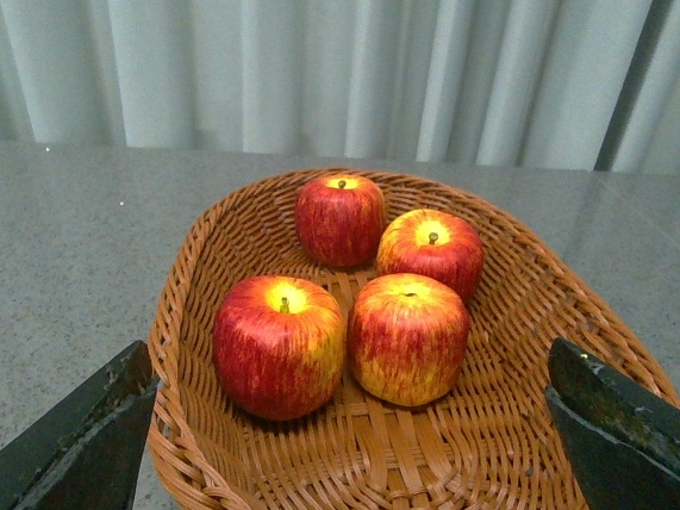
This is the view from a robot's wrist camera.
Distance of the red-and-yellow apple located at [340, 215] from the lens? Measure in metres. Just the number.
0.341
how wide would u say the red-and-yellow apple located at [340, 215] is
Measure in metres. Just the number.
0.067
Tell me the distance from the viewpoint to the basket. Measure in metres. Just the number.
0.236
